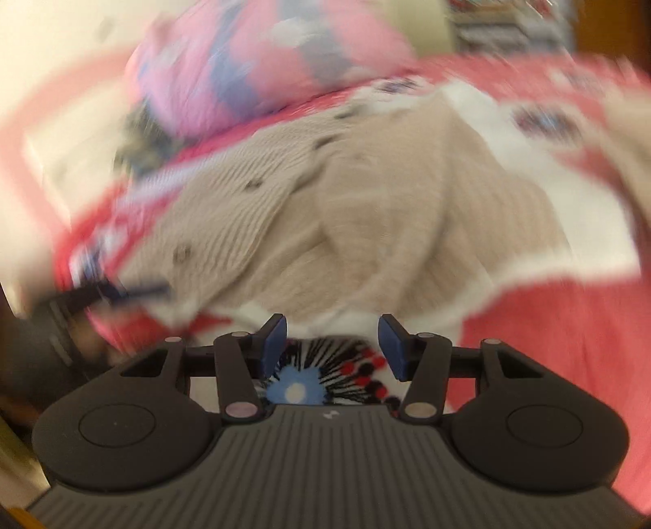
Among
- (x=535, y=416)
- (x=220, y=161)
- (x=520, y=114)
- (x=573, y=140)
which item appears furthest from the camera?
(x=220, y=161)

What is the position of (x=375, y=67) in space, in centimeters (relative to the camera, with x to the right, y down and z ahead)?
(14.1, -59.4, 83.3)

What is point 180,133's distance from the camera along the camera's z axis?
878 millimetres

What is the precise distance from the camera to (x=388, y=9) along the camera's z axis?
5.290ft

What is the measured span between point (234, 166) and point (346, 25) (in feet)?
2.00

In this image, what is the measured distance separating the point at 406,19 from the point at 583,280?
2229mm

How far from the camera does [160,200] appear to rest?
0.62 meters

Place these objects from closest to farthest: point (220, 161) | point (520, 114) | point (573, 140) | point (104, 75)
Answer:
1. point (573, 140)
2. point (520, 114)
3. point (220, 161)
4. point (104, 75)

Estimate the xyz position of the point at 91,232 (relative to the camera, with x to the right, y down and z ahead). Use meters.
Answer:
(-0.646, -0.057, 0.636)

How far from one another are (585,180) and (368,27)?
81.3 centimetres

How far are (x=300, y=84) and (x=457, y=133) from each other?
0.67 meters

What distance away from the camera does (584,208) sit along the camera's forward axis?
9.26 inches

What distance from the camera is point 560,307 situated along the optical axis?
0.17 meters

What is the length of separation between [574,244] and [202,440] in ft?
0.97

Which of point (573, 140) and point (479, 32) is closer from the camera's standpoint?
point (573, 140)

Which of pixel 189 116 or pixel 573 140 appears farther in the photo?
pixel 189 116

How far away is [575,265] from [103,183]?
124.7 centimetres

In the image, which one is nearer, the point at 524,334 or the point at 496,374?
the point at 496,374

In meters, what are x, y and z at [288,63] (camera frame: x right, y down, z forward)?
(-0.128, -0.579, 0.790)

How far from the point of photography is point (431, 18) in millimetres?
1553

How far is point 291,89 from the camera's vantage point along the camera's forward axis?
2.814ft

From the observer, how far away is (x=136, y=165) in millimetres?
848

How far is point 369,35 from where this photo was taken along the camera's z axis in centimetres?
76.6
